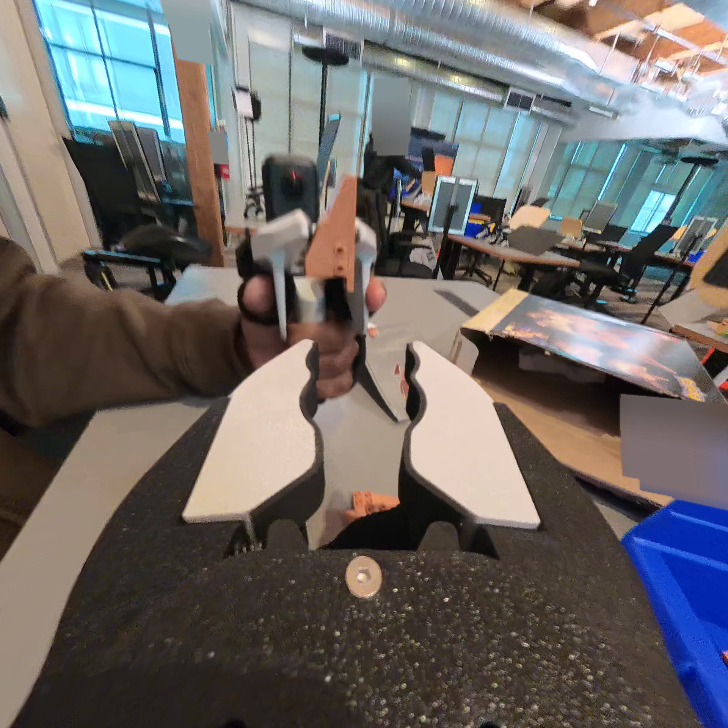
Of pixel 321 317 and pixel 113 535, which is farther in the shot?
pixel 321 317

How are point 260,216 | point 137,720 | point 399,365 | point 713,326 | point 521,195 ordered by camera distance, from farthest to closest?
1. point 521,195
2. point 260,216
3. point 713,326
4. point 399,365
5. point 137,720

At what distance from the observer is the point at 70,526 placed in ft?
0.647

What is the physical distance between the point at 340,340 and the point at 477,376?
0.912 feet

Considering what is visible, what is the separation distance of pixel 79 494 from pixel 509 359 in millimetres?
520

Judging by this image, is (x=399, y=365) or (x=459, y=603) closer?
(x=459, y=603)

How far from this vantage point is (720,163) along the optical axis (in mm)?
4665

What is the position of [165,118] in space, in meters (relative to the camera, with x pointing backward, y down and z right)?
(-4.134, -3.328, -2.692)

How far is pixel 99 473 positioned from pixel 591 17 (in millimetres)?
6851

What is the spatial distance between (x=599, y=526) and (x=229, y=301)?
1.866 ft

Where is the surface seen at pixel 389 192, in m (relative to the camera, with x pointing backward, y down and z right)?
(-2.574, -1.449, 0.212)

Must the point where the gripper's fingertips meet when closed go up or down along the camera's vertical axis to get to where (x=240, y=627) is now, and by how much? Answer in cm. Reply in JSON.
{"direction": "down", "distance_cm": 4.6}

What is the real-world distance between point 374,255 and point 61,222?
401.4 cm

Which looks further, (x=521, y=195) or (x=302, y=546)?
(x=521, y=195)

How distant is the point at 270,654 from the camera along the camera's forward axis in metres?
0.042

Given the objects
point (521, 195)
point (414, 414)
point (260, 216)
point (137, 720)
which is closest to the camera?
point (137, 720)

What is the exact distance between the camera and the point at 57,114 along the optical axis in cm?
283.3

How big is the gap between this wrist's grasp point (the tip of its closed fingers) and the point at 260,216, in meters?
2.087

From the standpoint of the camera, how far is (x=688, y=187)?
191.29 inches

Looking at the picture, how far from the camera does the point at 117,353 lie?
10.70 inches

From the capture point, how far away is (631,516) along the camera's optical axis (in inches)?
10.41

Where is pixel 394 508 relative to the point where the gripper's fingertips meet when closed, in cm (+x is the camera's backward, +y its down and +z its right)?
(-8.4, 11.6, 2.3)

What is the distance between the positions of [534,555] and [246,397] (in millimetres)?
81

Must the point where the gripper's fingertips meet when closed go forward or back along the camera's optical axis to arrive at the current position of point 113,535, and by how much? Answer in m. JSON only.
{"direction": "back", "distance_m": 0.086}

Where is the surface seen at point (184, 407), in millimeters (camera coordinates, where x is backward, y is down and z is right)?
(-301, 43, -177)

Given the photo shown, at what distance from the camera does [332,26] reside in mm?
4106

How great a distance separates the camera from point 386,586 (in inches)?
1.93
